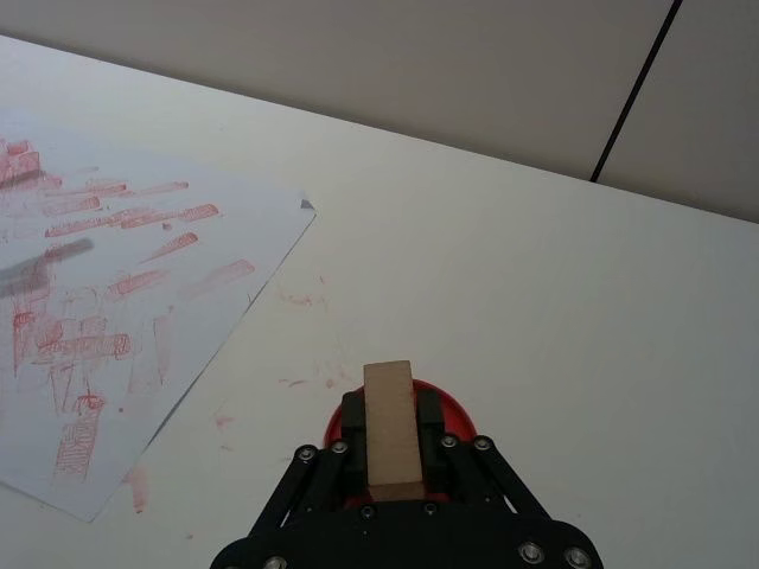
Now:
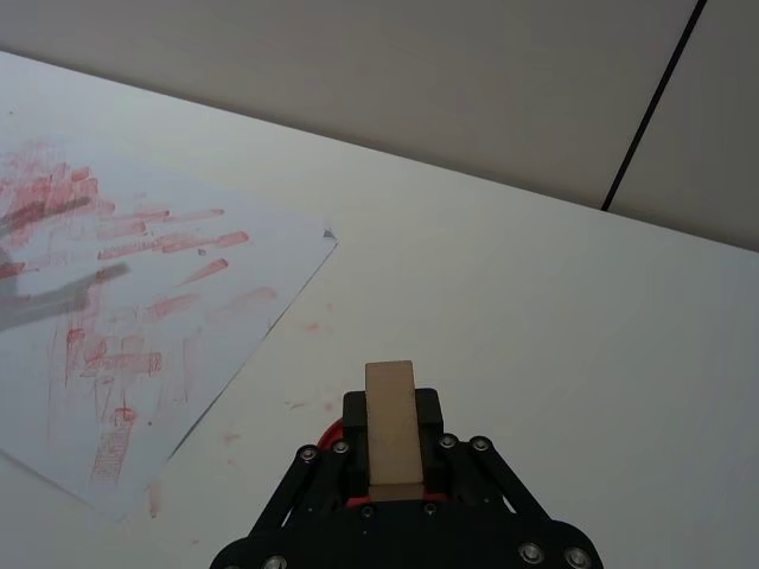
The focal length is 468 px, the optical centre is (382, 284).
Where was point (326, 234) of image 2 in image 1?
[304, 204]
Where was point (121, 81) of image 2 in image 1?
[59, 52]
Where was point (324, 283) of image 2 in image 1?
[306, 255]
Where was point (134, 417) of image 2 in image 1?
[102, 405]
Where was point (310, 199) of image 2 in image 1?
[282, 171]
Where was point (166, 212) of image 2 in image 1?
[123, 186]
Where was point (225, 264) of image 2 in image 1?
[195, 238]
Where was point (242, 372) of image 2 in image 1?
[224, 350]
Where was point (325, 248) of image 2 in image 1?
[304, 219]
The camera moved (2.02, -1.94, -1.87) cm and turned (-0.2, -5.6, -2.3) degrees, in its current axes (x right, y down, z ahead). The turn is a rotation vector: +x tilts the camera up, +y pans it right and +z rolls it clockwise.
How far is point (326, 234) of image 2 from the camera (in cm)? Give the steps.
Match in image 1: (304, 204)
Lens distortion: small
Corrected for the turn = (304, 204) rotated by (0.2, 5.6, 2.3) degrees = (354, 201)
Disparity in y = 201 - 234 = -33 px
Pixels from centre = 201 - 284 = -83 px
Depth = (focal length * move down - pixels from centre * move ahead) / disparity = (468 * (-1.94) - (-83) * (-1.87)) / (-33) = (-907.92 - 155.21) / (-33) = -1063.13 / (-33) = 32.2 cm
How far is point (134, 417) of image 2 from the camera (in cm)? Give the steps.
Match in image 1: (102, 405)
Lens distortion: small
Corrected for the turn = (102, 405) rotated by (0.2, 5.6, 2.3) degrees = (157, 387)
Disparity in y = 387 - 417 = -30 px
Pixels from centre = 387 - 284 = 103 px
Depth = (focal length * move down - pixels from centre * move ahead) / disparity = (468 * (-1.94) - 103 * (-1.87)) / (-30) = (-907.92 - (-192.61)) / (-30) = -715.31 / (-30) = 23.8 cm
